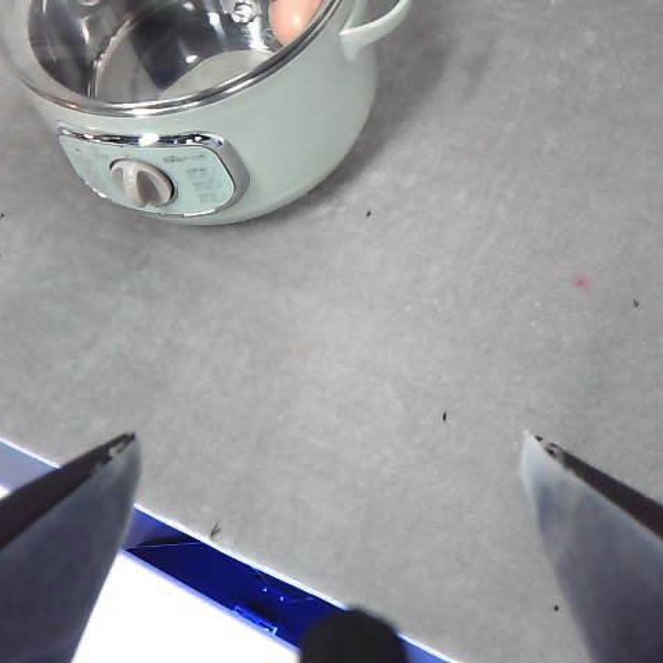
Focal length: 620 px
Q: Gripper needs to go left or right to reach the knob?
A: left
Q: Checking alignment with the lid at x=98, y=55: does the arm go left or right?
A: left
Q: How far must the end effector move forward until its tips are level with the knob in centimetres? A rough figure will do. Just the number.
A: 28
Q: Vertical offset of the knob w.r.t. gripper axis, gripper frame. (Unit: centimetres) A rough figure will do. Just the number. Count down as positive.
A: -2
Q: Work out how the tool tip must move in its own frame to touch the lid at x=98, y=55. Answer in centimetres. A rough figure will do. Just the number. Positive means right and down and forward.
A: (-18, -9, 38)
